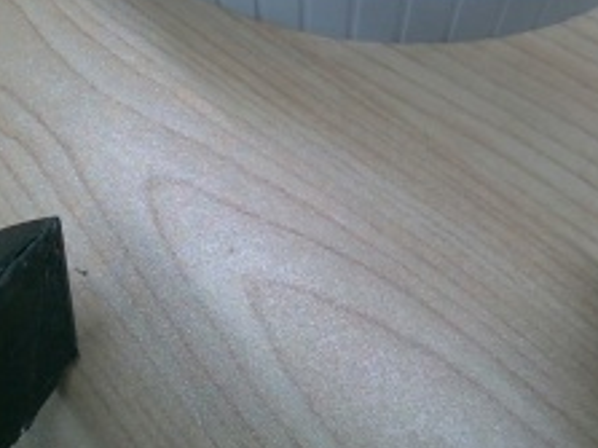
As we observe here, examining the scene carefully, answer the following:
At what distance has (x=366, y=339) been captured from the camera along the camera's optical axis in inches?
3.78

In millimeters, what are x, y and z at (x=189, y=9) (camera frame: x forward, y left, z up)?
(127, 24, 47)

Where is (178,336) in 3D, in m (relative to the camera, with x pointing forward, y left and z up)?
(0.097, 0.020, -0.018)

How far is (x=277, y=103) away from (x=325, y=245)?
0.032 meters

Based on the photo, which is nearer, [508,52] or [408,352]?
[408,352]

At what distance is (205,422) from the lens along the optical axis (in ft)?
0.298

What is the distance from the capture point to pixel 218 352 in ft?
0.313

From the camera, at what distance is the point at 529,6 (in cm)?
11.7

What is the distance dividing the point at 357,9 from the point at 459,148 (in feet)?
0.114

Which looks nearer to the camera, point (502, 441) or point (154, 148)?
point (502, 441)

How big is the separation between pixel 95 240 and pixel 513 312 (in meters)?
0.073

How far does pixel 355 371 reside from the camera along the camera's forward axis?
0.094m

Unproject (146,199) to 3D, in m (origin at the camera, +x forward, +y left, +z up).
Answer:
(0.107, 0.028, 0.004)

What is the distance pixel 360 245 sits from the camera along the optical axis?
103 mm

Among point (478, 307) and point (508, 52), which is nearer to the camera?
point (478, 307)

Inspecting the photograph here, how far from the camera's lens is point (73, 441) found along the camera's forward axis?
90 mm

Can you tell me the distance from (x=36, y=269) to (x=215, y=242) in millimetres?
35

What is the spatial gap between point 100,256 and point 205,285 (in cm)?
2.0

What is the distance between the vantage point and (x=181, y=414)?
0.300 ft

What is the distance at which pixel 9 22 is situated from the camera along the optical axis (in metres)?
0.126

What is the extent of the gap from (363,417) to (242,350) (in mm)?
22
